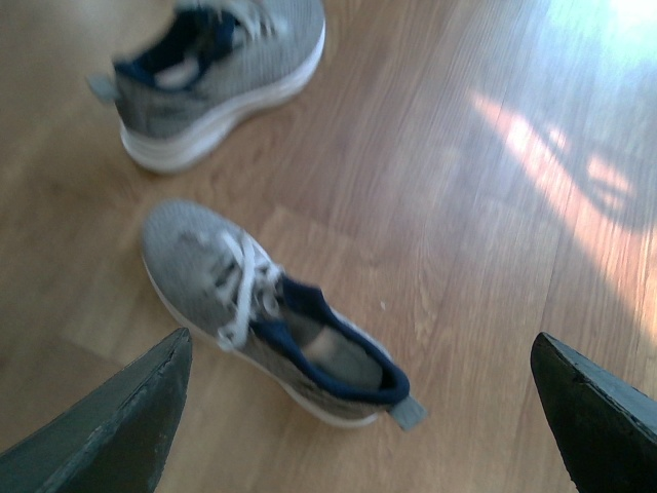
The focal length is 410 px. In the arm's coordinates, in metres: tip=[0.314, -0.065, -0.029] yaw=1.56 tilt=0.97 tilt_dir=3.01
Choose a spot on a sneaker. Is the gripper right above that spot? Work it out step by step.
Sneaker: pixel (213, 276)
Spot straight below the gripper: (275, 411)
Offset right in the picture ≈ -0.060 m
Offset up in the picture ≈ 0.089 m
Picture right, in the arm's axes = (cos(yaw), sin(yaw)) = (cos(1.56), sin(1.56)) = (0.011, 1.000)
Picture up, in the arm's axes = (-sin(yaw), cos(yaw)) = (-1.000, 0.011)
Move = offset right × picture right + offset up × picture up = -0.060 × (0.011, 1.000) + 0.089 × (-1.000, 0.011) = (-0.090, -0.059) m
New position = tip + move = (0.314, -0.065) + (-0.090, -0.059) = (0.224, -0.124) m
Length of the move = √((-0.090)² + (-0.059)²) = 0.108 m
Lined up (within 0.02 m)? 0.108 ≥ 0.02, so no
